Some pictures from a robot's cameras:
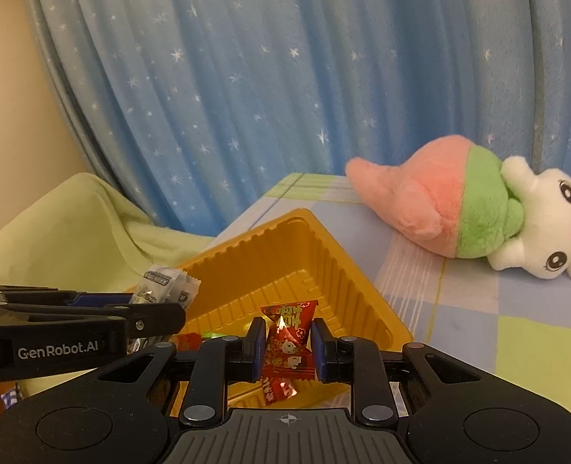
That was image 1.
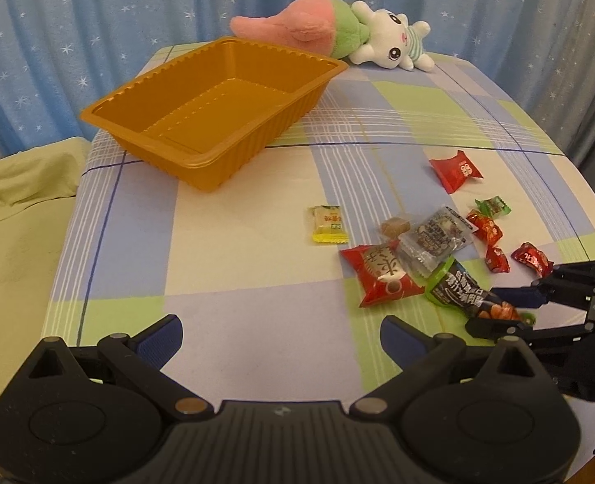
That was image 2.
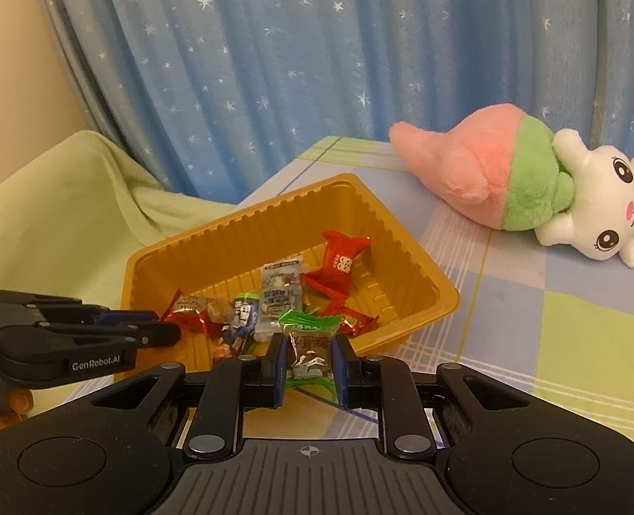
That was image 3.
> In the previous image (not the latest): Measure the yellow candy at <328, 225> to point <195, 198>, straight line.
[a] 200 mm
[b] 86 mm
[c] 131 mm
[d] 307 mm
c
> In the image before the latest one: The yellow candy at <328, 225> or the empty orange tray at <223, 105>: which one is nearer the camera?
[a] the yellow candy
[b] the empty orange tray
a
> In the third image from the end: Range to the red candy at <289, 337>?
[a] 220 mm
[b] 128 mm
b
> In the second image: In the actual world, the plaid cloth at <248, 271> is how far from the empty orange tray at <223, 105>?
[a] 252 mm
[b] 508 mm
a
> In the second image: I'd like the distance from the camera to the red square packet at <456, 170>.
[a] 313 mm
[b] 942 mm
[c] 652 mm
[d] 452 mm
a
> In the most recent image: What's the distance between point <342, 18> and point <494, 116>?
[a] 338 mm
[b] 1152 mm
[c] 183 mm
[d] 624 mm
a
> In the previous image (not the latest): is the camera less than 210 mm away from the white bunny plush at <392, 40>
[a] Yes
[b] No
b
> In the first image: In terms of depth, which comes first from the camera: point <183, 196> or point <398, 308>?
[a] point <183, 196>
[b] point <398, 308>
b
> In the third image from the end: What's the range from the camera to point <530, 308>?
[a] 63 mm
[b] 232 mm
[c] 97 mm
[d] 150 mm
b
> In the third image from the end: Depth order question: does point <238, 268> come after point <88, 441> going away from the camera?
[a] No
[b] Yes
b
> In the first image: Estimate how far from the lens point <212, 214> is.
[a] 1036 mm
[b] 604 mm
a
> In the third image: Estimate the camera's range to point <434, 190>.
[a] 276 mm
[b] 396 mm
b
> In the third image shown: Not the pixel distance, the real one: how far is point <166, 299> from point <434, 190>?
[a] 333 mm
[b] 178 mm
a
